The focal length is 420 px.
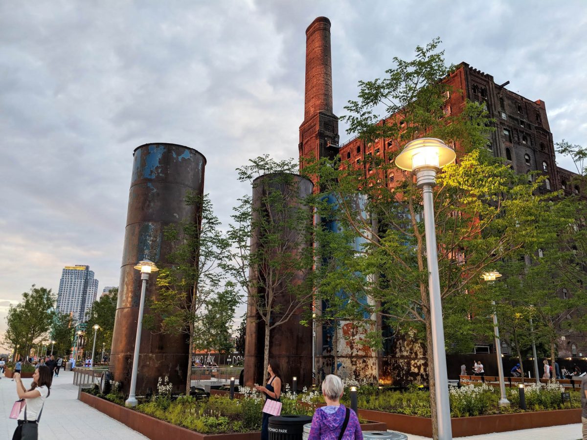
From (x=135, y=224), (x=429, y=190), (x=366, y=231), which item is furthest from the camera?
(x=135, y=224)

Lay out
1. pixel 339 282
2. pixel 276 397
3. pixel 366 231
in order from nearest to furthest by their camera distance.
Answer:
pixel 276 397, pixel 339 282, pixel 366 231

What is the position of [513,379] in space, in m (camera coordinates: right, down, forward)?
(15.98, 11.57, 30.28)

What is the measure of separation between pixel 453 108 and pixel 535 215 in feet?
155

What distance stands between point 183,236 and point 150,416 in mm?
10180

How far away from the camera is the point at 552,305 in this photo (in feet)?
73.0

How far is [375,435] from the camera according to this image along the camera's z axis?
6.29 m

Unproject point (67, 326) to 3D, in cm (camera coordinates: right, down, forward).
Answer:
(-3930, 1848, 7238)

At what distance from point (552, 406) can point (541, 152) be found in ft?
174

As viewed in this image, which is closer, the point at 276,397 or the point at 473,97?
the point at 276,397

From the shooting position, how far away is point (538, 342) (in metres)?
32.3

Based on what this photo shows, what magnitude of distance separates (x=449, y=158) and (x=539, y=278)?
24004 millimetres

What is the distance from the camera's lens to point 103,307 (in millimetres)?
46312

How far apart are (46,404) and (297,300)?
12037 mm

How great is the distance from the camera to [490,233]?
11539 millimetres

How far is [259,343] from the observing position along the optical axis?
73.5 ft

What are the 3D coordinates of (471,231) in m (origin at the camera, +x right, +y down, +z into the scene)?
(4.64, 0.30, 10.84)

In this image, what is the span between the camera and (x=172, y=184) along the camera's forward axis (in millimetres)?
21484

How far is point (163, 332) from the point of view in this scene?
18641 mm

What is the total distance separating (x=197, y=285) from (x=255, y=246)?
5.31 metres

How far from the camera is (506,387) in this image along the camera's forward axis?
22703 mm

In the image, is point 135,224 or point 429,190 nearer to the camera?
point 429,190

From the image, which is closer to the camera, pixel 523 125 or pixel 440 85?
pixel 440 85
